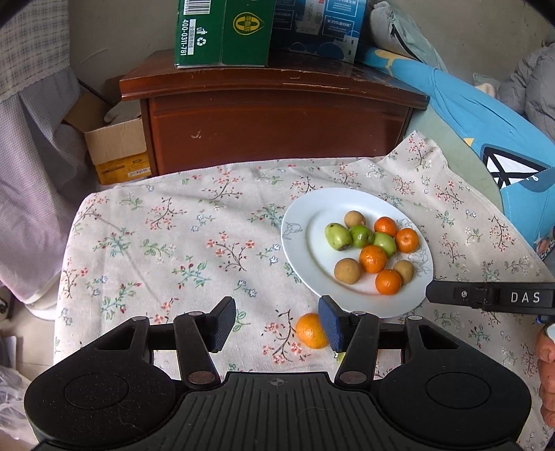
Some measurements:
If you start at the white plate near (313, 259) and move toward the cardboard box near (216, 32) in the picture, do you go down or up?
up
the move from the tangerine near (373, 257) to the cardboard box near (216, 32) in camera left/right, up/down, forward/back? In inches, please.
left 6.9 inches, up 10.1 inches, back 2.0 inches
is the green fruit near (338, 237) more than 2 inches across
no
